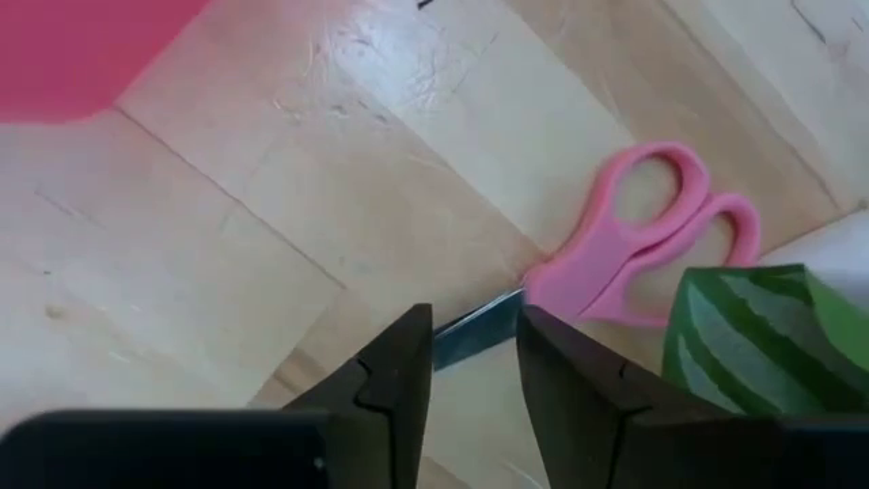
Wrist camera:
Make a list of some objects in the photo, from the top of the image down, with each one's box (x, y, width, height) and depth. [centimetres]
pink plastic object: [0, 0, 209, 122], 10.3 cm
pink plastic object: [524, 141, 236, 186], 12.8 cm

